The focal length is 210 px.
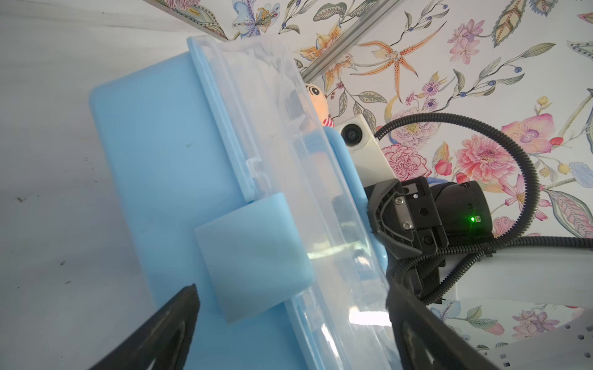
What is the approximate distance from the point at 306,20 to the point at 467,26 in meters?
0.41

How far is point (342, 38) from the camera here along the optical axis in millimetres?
659

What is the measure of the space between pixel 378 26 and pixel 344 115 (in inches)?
10.13

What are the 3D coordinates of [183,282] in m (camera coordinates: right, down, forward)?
(-0.053, 0.047, 0.100)

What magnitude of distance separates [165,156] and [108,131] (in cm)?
3.2

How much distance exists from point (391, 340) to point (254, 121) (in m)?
0.16

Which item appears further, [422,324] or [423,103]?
[423,103]

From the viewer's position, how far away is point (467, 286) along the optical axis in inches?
9.98

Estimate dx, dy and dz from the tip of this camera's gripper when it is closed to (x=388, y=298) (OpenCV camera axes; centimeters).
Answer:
(4.4, 0.0, 0.1)

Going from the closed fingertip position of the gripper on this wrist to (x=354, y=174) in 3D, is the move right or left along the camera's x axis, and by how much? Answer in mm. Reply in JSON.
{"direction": "right", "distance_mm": 47}

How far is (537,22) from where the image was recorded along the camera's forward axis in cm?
46.0

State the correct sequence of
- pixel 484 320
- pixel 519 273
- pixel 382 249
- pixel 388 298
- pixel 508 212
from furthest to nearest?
pixel 484 320, pixel 508 212, pixel 519 273, pixel 382 249, pixel 388 298

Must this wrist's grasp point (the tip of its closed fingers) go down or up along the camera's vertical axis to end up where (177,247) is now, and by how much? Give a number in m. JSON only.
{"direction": "up", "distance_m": 0.020}

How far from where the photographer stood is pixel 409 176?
2.058 ft

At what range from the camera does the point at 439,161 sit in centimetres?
58.4

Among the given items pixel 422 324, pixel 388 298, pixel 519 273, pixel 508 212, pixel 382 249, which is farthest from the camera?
pixel 508 212

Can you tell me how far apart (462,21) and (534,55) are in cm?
17.1

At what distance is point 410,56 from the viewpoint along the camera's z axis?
59.4cm

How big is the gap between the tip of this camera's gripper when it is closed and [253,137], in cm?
8.0

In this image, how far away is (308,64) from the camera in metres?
0.72

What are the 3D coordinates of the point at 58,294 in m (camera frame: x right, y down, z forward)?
(-0.167, 0.076, 0.147)

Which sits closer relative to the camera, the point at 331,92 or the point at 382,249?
the point at 382,249

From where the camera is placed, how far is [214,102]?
0.11 metres

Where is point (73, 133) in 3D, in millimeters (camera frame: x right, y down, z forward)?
(-201, -40, 190)

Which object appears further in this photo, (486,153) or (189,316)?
(486,153)

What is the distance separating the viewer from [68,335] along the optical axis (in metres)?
0.14

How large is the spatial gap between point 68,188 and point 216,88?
16.6 cm
